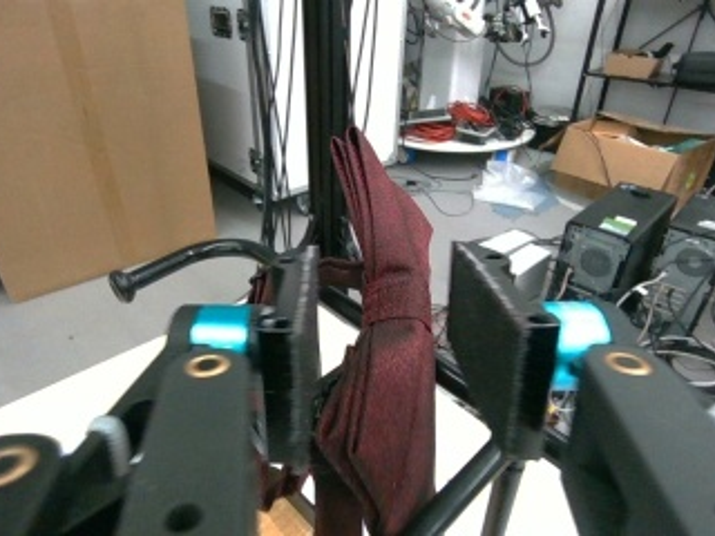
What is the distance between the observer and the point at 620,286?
4.325 ft

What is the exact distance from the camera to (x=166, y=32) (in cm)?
149.3

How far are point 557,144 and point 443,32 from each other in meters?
0.810

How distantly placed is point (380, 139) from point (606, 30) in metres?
1.409

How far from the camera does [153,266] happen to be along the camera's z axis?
182 mm

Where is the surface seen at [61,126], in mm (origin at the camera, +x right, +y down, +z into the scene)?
(-892, -427, 1413)

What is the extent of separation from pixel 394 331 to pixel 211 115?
225.5 cm

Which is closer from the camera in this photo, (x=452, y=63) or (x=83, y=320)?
(x=83, y=320)

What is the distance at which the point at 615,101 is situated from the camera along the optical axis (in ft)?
9.123

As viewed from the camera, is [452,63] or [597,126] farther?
[452,63]

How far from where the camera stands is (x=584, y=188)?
2272 mm

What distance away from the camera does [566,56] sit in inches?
110.84

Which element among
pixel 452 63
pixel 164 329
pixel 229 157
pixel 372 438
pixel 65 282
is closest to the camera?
pixel 372 438

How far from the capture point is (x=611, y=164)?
2146 mm

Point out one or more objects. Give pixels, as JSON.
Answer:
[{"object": "dark red bow tie", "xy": [380, 336]}]

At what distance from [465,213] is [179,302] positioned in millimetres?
1284

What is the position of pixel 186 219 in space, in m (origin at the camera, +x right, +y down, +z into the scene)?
(-0.650, -0.182, 1.813)

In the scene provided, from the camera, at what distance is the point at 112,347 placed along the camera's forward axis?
138.8 centimetres
